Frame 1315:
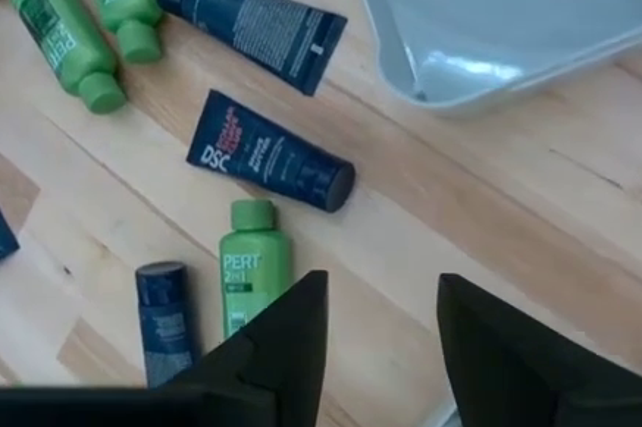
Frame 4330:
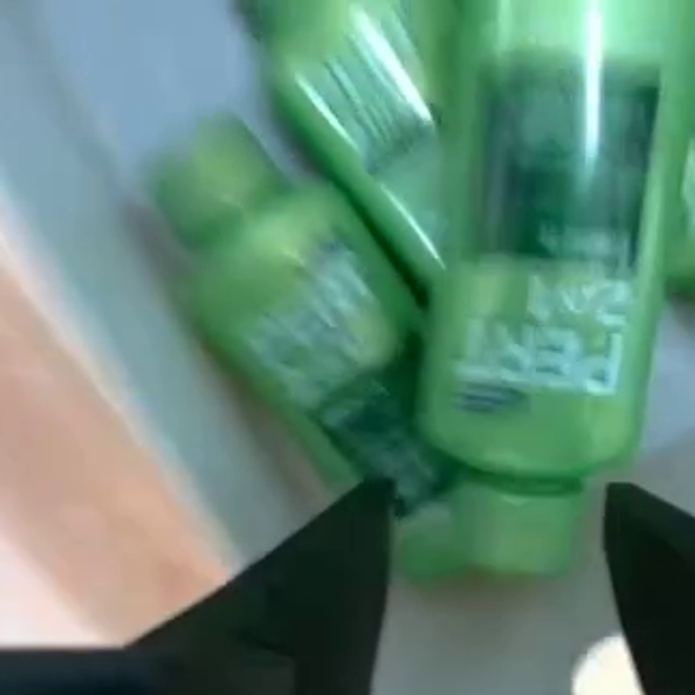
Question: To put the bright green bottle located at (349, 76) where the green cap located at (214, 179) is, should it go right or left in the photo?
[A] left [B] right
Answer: A

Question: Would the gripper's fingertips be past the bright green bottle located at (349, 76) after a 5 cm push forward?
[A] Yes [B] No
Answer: A

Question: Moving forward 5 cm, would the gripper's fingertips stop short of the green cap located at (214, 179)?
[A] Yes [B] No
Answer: B

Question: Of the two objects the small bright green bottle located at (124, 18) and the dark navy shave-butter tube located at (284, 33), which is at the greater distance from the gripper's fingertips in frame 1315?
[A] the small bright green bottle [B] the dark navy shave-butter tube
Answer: A

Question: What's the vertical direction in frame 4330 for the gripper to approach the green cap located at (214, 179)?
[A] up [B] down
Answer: A

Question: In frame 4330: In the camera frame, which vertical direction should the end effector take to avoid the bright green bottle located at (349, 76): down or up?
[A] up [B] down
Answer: B

